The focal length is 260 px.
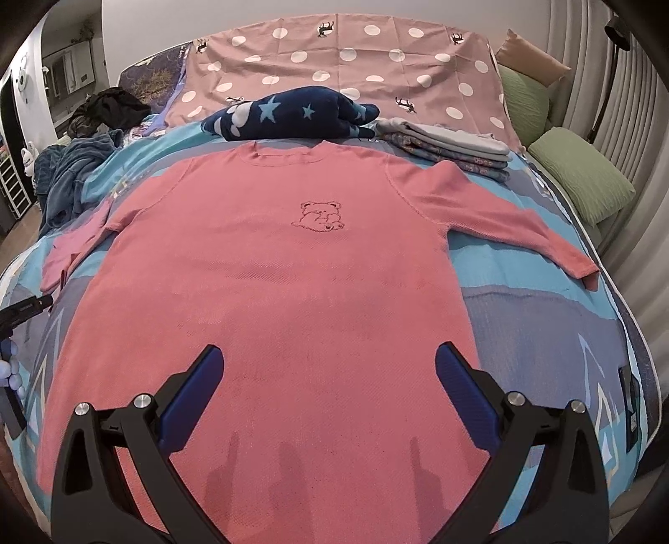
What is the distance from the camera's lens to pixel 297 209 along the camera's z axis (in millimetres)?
258

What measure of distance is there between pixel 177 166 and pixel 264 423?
39.9 cm

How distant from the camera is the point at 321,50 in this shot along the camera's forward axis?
0.774 m

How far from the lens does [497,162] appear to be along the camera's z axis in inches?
13.82

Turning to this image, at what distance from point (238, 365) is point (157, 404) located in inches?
3.60

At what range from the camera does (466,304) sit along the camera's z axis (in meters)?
0.190

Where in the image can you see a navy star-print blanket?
(292,112)

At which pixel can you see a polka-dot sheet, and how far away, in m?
(356,55), 0.775 m

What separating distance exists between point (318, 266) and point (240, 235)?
0.283 feet

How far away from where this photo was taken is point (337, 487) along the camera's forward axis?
0.103 m

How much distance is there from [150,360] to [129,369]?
23 mm

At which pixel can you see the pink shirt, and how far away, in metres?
[272, 293], 0.190 metres

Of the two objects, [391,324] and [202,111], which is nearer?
[391,324]

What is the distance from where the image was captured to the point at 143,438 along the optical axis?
0.044m

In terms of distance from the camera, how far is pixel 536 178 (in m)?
0.488

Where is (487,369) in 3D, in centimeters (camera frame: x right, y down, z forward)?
(11.3, 7.1, 15.2)

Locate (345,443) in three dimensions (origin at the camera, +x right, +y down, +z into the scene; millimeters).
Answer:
(8, 97, 121)

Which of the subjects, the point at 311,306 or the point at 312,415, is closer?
the point at 312,415

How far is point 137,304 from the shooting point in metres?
0.177

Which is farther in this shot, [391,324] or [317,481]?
[391,324]
